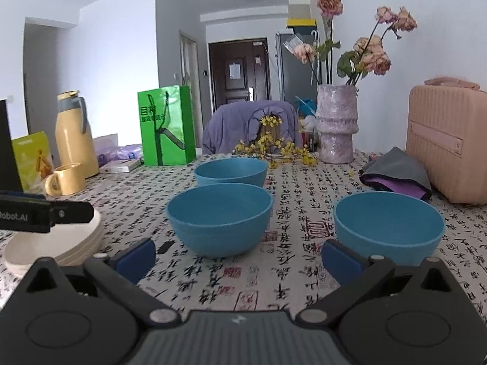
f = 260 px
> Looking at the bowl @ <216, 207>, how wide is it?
12.3 cm
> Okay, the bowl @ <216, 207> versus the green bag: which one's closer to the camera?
The bowl
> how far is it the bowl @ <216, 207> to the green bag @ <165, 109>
53.1 cm
